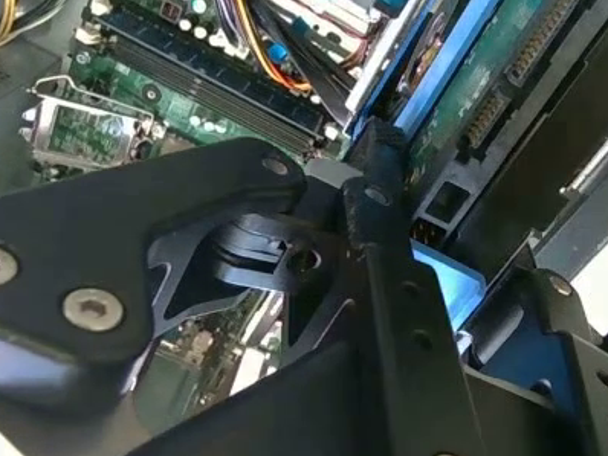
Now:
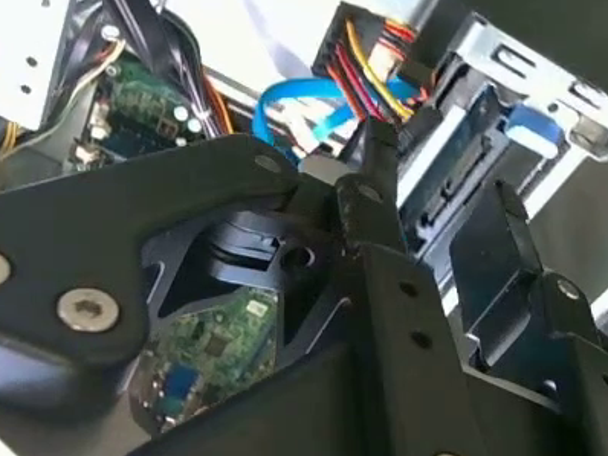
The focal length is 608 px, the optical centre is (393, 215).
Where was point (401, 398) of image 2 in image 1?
on the gripper
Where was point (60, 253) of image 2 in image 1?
on the gripper
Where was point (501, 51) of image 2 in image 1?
out of view
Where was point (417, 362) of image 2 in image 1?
on the gripper
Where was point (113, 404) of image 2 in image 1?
on the gripper
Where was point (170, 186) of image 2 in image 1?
on the gripper
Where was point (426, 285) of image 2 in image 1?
on the gripper
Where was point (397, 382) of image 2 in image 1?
on the gripper
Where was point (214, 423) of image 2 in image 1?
on the gripper
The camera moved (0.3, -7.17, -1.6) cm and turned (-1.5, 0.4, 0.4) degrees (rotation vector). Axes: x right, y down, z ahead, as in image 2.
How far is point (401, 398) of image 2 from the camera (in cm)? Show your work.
Same point in image 1: it moves with the camera, so can't triangulate
Depth ≈ 7.3 cm
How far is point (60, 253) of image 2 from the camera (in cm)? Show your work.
Same point in image 1: it moves with the camera, so can't triangulate
Depth ≈ 7.4 cm
